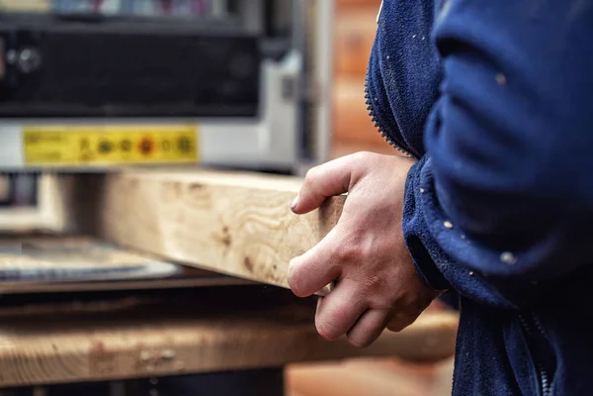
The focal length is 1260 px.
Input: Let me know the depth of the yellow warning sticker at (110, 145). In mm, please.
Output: Around 1493 millimetres.
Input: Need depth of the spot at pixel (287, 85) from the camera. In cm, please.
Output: About 158.3 centimetres.
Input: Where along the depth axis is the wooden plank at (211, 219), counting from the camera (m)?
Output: Approximately 1.193 metres.
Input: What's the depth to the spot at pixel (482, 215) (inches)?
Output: It's 30.9 inches away.
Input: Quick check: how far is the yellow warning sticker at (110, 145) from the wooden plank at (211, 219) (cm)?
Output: roughly 34.1 centimetres
